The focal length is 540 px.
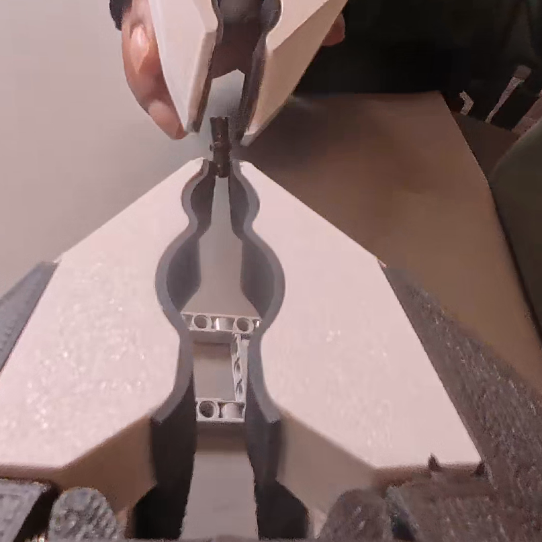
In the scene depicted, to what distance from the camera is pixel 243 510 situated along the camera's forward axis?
0.173 metres

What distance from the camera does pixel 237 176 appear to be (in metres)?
0.121

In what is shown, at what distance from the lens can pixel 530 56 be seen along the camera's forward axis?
389mm

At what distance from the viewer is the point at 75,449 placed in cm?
6.6

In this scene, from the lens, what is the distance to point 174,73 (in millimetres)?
140

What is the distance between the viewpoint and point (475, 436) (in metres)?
0.073

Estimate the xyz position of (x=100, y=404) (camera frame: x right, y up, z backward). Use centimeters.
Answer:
(-2.3, -1.7, -7.2)

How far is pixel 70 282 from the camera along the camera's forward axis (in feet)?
0.295

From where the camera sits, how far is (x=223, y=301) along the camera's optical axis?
0.215 meters

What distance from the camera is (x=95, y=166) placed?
23.2cm
